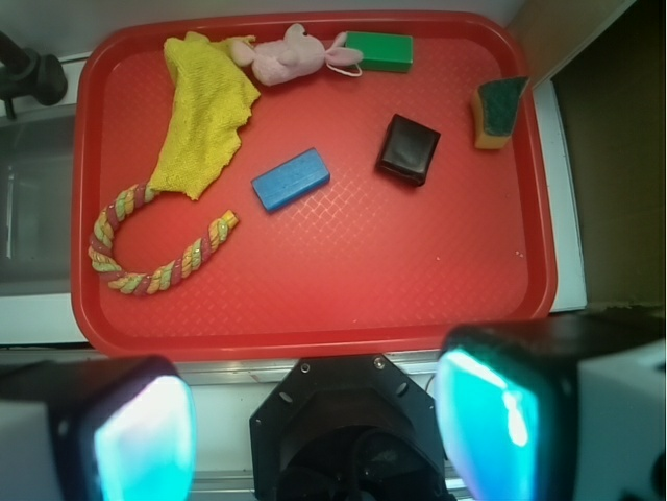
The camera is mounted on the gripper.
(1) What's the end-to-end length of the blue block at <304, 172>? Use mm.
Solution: Around 60 millimeters, longest side.
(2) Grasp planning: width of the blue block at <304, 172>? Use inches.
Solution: Just about 1.3 inches.
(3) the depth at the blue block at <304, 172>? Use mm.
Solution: Estimated at 289 millimeters.
